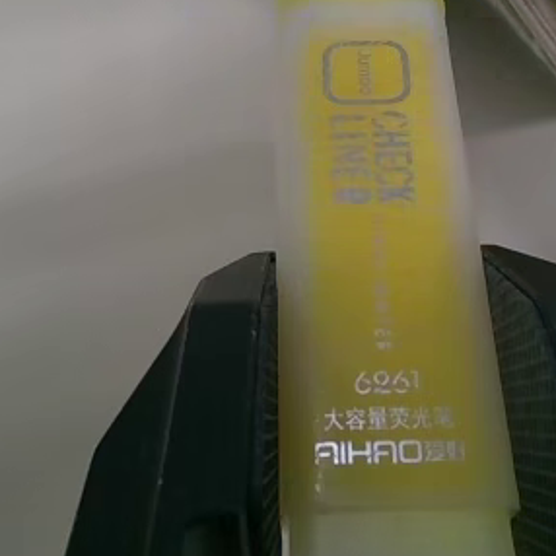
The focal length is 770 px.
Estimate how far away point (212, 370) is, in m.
0.071
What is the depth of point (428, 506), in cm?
7.4
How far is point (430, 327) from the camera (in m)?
0.082
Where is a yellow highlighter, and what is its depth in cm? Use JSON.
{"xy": [393, 430], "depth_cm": 7.7}
